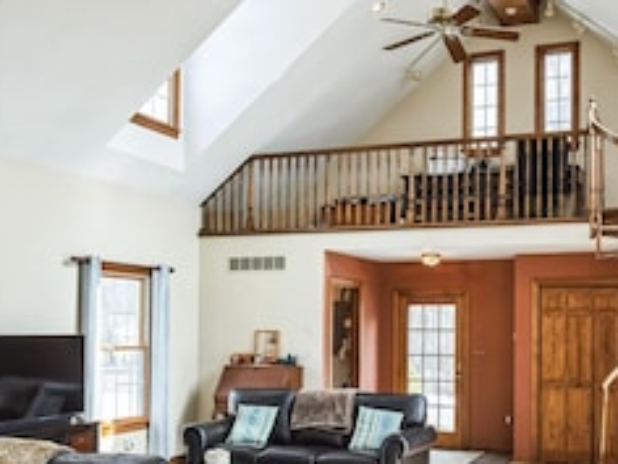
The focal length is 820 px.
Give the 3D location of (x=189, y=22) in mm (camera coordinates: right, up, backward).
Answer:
(-940, 1711, -7187)

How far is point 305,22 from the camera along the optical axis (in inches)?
334

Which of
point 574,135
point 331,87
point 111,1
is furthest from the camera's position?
point 331,87

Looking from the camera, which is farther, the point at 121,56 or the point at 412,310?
the point at 412,310

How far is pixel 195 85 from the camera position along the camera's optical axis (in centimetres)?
912

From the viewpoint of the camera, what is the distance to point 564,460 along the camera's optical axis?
8488mm

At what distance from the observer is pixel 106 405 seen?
329 inches

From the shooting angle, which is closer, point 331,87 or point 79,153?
point 79,153

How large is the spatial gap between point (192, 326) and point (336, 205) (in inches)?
84.2

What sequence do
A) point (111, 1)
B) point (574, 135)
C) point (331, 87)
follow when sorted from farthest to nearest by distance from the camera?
point (331, 87), point (574, 135), point (111, 1)

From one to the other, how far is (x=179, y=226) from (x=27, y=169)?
215 cm

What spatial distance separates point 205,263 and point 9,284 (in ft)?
9.06

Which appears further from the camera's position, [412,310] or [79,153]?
[412,310]

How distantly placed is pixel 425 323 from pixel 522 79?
3.21 m

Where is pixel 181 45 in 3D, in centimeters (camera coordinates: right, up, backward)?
(-103, 156, -737)

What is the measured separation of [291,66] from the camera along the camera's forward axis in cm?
847

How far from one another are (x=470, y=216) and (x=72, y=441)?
4.28 m

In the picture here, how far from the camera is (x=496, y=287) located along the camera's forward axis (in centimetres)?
966

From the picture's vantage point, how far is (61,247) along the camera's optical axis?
7.85m

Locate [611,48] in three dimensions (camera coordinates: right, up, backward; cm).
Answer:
(351, 211, -930)

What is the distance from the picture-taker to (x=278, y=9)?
28.5 ft

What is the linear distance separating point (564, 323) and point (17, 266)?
5.48 meters

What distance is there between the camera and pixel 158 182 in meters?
8.91
